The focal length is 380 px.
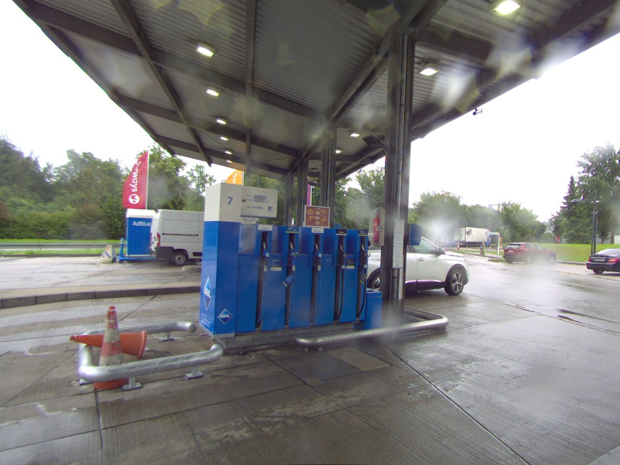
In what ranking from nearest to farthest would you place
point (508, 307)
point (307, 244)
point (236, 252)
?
point (236, 252)
point (307, 244)
point (508, 307)

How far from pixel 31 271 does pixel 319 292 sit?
12.2 meters

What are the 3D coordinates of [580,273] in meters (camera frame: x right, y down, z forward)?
(12.80, 1.87, 17.40)

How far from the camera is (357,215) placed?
196ft

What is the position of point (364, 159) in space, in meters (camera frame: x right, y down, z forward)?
(2.84, -3.66, 19.73)

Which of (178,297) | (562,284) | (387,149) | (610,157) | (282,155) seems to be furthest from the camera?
(610,157)

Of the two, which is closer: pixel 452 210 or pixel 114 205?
pixel 114 205

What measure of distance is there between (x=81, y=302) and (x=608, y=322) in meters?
9.94

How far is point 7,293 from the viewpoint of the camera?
774 cm

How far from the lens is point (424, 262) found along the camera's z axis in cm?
927

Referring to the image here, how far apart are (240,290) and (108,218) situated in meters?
40.7

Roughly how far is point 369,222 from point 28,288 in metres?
7.49

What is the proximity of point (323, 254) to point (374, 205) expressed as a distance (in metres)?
1.53

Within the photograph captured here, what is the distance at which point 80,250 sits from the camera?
75.0 ft

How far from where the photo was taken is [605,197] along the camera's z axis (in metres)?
46.9

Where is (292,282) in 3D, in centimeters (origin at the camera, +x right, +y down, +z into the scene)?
(-23, 65, 517)

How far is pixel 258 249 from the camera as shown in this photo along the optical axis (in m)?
4.97

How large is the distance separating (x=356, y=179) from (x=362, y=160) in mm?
46318

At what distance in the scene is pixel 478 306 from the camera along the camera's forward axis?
313 inches

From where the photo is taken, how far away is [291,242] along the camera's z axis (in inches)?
203

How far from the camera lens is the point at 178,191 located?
42.9 m

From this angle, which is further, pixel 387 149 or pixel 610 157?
pixel 610 157
